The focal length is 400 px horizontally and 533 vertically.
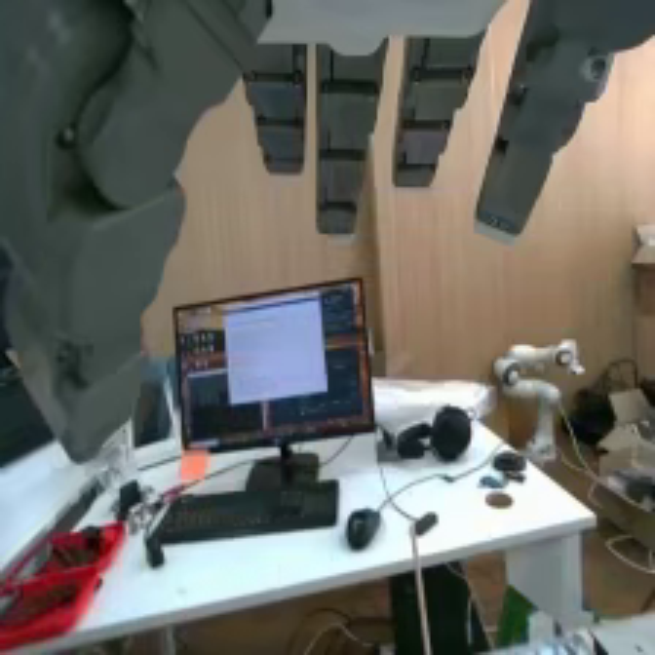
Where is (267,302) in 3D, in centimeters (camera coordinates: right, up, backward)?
(-17.9, 4.9, -112.0)

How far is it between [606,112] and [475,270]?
1.265 metres

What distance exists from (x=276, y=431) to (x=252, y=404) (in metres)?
0.085

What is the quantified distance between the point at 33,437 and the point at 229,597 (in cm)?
75.6

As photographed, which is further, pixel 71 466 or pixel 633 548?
pixel 633 548

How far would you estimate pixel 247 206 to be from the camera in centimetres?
266.2

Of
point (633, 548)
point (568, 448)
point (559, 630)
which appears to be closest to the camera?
point (559, 630)

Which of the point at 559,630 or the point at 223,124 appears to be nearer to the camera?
the point at 559,630

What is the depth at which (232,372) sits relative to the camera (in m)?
1.118

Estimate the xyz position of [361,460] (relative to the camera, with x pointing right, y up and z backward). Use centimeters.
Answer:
(8.4, -29.1, -115.0)

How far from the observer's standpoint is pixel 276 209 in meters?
2.681

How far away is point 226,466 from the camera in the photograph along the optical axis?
1.229m

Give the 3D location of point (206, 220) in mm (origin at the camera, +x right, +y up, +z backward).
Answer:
(-830, 525, -2646)

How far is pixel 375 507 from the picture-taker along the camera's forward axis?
93.5 cm

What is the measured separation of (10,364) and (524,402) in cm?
281.5

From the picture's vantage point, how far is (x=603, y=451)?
220.8cm

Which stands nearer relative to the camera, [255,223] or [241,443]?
[241,443]

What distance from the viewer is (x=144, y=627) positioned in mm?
721

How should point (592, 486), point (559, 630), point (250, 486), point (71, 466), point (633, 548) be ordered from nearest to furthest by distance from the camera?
point (559, 630), point (250, 486), point (71, 466), point (633, 548), point (592, 486)

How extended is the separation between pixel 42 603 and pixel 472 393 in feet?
3.678

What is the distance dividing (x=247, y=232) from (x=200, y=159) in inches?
18.33

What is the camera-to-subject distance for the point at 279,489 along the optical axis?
1.034 meters

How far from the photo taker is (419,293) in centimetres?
262.9
